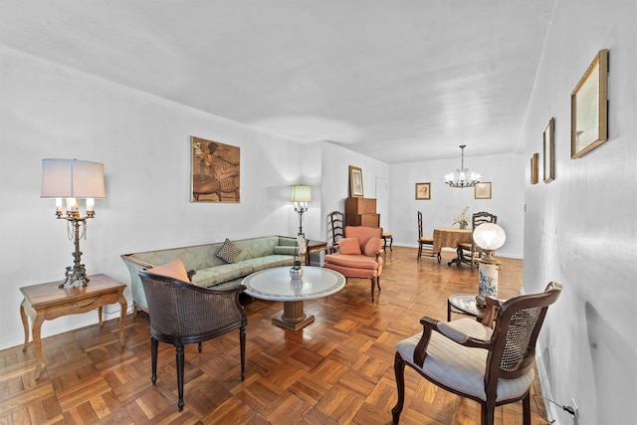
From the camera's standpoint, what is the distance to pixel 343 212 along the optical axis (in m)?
6.04

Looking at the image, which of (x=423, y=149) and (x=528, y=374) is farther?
(x=423, y=149)

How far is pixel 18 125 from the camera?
2312 millimetres

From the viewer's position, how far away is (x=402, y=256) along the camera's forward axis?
20.7 feet

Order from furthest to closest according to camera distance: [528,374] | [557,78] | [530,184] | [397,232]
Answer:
[397,232] → [530,184] → [557,78] → [528,374]

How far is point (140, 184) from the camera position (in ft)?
10.1

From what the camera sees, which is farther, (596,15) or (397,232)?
(397,232)

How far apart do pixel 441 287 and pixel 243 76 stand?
3.86 meters

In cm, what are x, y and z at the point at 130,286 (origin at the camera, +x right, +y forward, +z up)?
(-212, 297, -83)

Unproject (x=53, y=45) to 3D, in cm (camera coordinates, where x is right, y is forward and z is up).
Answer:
(-221, 220, 139)

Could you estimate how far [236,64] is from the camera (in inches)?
96.1

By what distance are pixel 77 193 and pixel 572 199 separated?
3.35m

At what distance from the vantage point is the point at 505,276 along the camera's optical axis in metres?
4.63

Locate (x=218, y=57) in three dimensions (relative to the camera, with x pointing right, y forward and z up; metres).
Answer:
(-0.88, 2.33, 1.37)

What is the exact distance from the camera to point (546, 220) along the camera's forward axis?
197 centimetres

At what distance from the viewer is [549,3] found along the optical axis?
1674 mm

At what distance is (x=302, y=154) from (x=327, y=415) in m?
4.49

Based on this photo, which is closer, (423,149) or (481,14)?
(481,14)

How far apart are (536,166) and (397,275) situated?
2.75m

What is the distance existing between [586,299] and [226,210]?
3.88m

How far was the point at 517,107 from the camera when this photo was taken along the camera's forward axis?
3441mm

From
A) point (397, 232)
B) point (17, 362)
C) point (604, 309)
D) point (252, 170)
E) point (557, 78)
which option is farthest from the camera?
point (397, 232)

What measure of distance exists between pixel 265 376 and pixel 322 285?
92 centimetres
